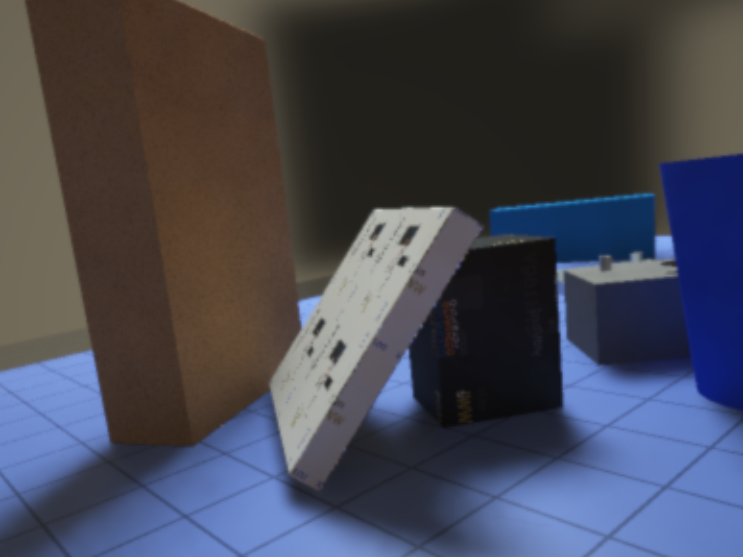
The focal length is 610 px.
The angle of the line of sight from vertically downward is 83°.
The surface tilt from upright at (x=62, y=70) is 0°.
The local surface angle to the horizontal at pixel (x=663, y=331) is 90°.
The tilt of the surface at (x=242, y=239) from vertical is 0°.
